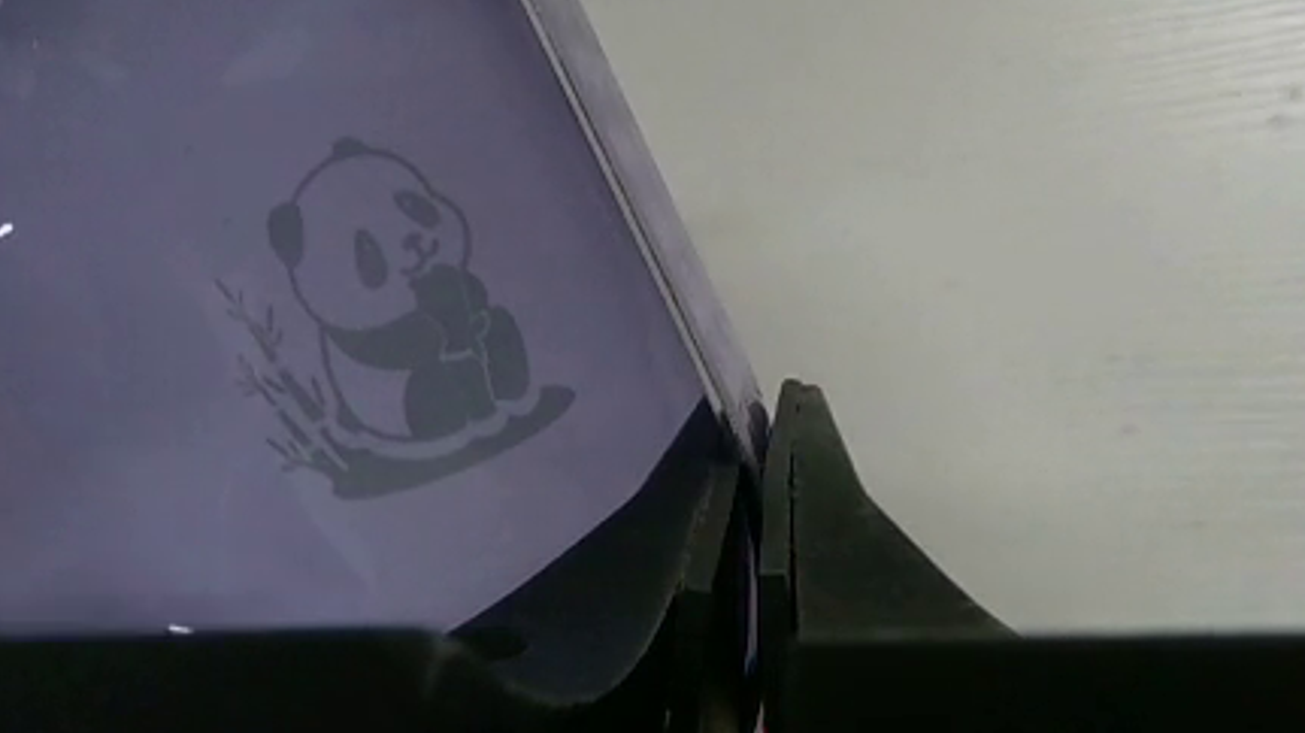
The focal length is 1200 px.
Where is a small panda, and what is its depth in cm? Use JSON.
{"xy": [425, 361], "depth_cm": 17.7}
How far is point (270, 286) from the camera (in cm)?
18.2
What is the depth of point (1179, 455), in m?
0.292
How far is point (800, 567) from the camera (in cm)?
8.8
